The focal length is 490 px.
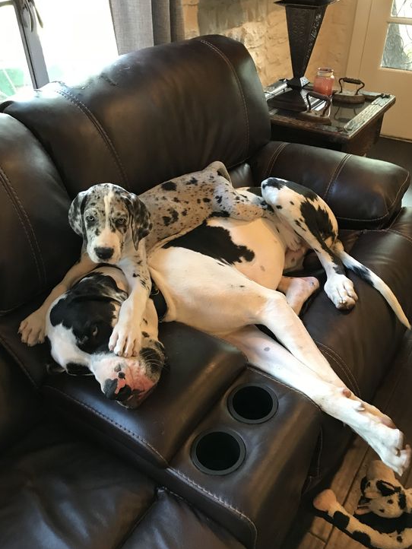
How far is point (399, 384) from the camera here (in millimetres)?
2011

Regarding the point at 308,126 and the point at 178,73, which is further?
the point at 308,126

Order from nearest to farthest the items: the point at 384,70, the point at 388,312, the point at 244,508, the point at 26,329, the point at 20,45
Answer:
the point at 244,508, the point at 26,329, the point at 388,312, the point at 20,45, the point at 384,70

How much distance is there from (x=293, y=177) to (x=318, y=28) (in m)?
0.94

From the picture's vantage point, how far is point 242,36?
314 cm

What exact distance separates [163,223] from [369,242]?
0.84 metres

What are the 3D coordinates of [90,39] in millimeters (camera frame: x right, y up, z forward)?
(-576, 1166, 2423)

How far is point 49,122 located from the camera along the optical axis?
148 centimetres

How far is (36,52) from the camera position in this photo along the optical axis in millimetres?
2119

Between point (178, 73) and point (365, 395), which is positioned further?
point (178, 73)

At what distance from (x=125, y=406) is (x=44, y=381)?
313 millimetres

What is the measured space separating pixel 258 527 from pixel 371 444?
0.45 meters

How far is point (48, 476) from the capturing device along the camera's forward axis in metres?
1.26

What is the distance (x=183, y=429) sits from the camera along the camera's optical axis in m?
1.18

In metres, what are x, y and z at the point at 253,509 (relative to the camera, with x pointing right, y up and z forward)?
(0.10, -0.51, 1.06)

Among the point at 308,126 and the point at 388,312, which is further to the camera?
the point at 308,126

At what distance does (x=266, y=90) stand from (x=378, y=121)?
2.14 ft

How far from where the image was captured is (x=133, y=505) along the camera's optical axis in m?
1.18

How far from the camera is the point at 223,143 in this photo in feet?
6.69

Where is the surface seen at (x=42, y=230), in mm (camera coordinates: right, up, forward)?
(-457, 123, 1370)

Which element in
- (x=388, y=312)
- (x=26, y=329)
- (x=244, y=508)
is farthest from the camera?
(x=388, y=312)

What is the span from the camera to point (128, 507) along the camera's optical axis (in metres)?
1.17

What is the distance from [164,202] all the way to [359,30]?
10.4 feet
